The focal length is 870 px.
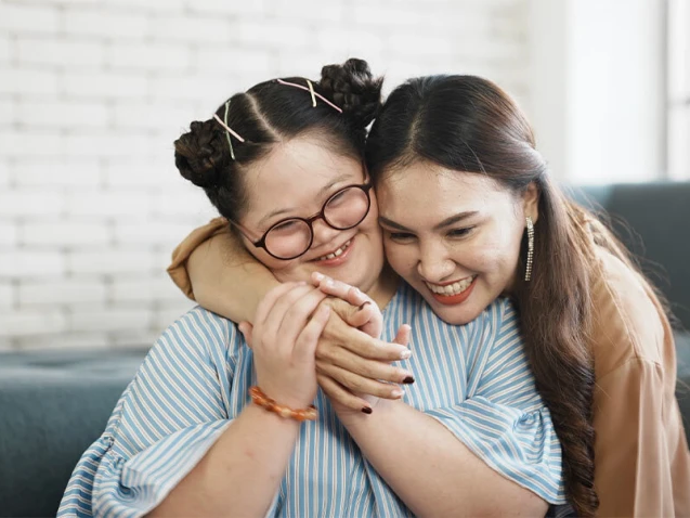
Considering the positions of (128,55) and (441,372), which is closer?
(441,372)

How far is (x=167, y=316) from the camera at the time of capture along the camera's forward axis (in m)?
2.81

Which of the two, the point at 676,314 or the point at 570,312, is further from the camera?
the point at 676,314

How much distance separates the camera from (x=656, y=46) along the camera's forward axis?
3415 millimetres

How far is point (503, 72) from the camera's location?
333 centimetres

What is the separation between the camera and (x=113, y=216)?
8.84ft

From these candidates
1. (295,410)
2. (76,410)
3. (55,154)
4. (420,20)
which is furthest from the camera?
(420,20)

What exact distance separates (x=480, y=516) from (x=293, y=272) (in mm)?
467

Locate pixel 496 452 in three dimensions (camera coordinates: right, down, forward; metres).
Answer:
(0.22, 0.28, 1.26)

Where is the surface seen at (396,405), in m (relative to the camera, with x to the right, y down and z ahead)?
(0.07, 0.21, 1.25)

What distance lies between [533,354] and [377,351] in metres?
0.31

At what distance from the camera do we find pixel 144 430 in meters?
1.26

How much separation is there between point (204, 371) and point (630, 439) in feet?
2.17

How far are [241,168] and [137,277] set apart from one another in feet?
4.99

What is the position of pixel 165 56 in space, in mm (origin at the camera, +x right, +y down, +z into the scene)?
(-569, -639, 2743)

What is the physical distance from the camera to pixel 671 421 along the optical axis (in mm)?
1546

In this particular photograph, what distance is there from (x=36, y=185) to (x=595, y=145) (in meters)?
2.01

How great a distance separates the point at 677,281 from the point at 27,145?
1.99m

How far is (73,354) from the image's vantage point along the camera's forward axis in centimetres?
247

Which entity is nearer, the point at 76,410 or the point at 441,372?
the point at 441,372

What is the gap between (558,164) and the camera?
3.28 meters

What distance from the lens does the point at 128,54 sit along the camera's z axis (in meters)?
2.69

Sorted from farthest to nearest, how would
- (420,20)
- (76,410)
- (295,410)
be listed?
(420,20) > (76,410) > (295,410)
